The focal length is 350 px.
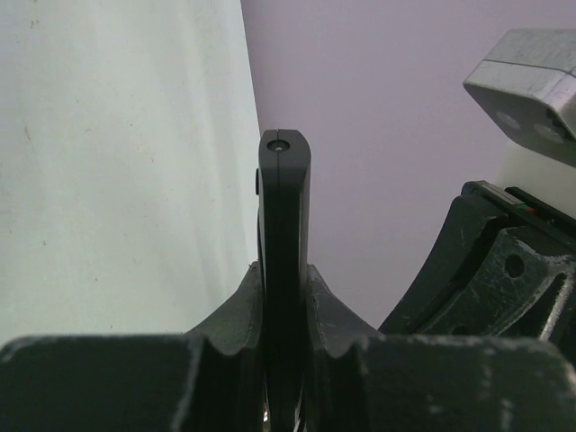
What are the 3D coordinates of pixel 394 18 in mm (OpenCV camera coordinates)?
(193, -374, 650)

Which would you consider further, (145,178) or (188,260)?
(188,260)

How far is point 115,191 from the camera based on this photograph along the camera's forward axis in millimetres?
236

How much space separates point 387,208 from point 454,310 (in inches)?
22.89

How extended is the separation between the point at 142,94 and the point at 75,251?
14.6 cm

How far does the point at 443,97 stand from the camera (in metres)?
0.654

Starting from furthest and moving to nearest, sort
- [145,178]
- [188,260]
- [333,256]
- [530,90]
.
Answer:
1. [333,256]
2. [188,260]
3. [145,178]
4. [530,90]

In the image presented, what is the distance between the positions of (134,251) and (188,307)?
91 mm

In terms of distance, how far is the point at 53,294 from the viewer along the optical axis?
0.179m

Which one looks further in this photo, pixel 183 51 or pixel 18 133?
pixel 183 51

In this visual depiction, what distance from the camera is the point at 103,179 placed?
0.225 m

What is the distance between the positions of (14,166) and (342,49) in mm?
636

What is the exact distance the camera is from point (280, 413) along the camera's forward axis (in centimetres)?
11.2

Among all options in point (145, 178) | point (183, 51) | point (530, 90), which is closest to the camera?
point (530, 90)

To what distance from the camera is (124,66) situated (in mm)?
260

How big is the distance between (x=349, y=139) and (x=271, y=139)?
637 millimetres

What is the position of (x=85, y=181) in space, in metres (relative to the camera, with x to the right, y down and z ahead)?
(-0.123, -0.022, 0.209)

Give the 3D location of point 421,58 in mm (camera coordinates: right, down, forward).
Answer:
(244, -299, 652)

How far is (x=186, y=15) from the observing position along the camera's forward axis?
0.379 meters

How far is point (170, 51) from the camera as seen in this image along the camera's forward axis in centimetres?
33.6

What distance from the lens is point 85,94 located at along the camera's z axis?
0.217 m

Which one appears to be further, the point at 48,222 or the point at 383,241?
the point at 383,241

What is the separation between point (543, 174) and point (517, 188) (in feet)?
0.045
